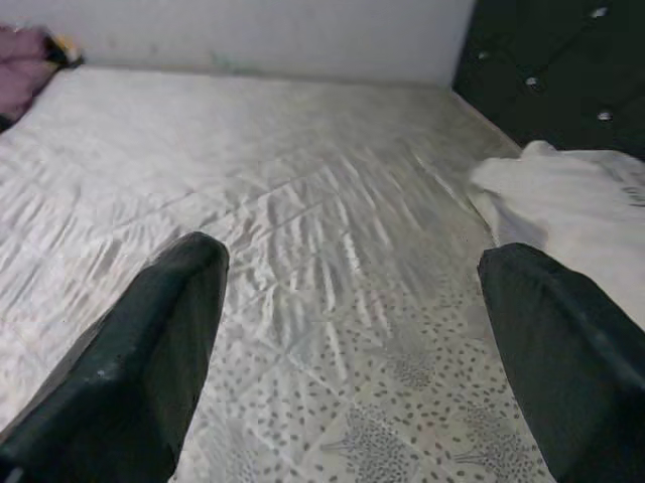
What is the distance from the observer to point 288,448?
420 millimetres

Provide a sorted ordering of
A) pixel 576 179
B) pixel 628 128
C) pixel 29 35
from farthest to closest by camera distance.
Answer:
pixel 29 35
pixel 628 128
pixel 576 179

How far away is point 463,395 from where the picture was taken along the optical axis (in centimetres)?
49.2

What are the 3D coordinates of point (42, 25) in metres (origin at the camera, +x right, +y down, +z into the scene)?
(-0.790, -0.598, 1.151)

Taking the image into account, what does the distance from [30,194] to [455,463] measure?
30.09 inches

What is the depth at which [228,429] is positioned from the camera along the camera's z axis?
0.43m

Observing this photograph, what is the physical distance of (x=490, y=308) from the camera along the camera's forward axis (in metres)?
0.10

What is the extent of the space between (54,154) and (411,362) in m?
0.78

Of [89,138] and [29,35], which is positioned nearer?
[89,138]

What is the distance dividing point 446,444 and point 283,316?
248 mm

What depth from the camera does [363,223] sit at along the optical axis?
74.8 centimetres

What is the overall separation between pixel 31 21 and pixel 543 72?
4.487 feet

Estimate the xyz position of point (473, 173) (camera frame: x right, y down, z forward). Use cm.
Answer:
(29.3, -12.8, 80.8)

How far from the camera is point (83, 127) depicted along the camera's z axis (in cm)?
91.4

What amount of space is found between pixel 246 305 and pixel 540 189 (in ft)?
1.61

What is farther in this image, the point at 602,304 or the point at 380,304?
the point at 380,304

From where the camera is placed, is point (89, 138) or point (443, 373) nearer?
point (443, 373)

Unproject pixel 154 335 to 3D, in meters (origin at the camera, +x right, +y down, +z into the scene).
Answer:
(-0.026, 0.015, 0.062)

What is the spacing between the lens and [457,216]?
0.81m

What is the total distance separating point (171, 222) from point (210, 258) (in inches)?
25.28

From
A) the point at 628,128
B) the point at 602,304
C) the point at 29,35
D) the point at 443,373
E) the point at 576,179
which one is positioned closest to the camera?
the point at 602,304

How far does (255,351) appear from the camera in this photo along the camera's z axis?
0.51m

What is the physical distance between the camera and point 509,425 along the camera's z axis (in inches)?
18.43
